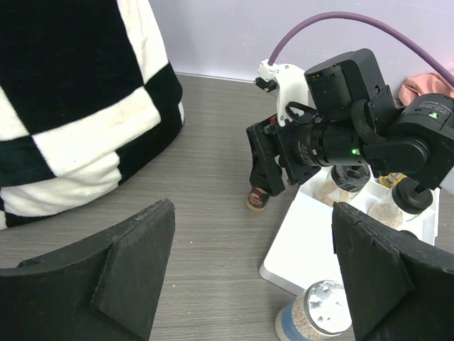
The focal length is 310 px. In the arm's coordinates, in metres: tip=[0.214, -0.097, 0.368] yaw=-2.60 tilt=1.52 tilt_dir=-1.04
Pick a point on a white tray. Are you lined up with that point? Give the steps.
White tray: at (300, 262)
Spot straight below the gripper: (199, 335)
Offset right in the image ≈ 0.146 m
Offset up in the image ≈ 0.107 m
Image right, in the arm's axes = (cos(yaw), sin(yaw)) = (cos(-2.60), sin(-2.60)) = (-0.857, -0.516)
Image up, in the arm's axes = (-sin(yaw), cos(yaw)) = (0.516, -0.857)
Move = offset right × image right + offset up × image up = 0.146 × (-0.857, -0.516) + 0.107 × (0.516, -0.857) = (-0.070, -0.167) m
Target = tip + move = (0.214, -0.097) + (-0.070, -0.167) = (0.144, -0.264) m
Length of the move = √((-0.070)² + (-0.167)²) = 0.181 m
Lined up (within 0.02 m)? 0.181 ≥ 0.02, so no
